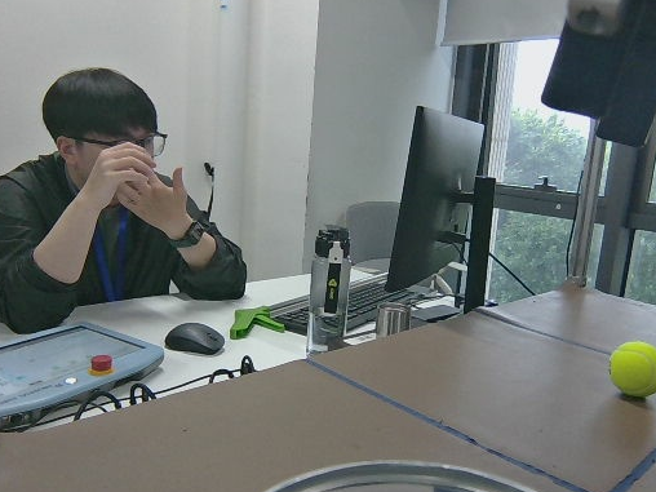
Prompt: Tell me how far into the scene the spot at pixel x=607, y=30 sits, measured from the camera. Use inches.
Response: 9.5 in

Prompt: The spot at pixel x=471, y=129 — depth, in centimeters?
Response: 127.4 cm

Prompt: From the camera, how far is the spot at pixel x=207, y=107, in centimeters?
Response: 270.2 cm

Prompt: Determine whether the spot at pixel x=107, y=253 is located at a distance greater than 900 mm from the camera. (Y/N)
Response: Y

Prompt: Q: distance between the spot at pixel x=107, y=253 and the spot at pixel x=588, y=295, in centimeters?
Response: 102.3 cm

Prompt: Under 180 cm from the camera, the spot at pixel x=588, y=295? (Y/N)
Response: Y

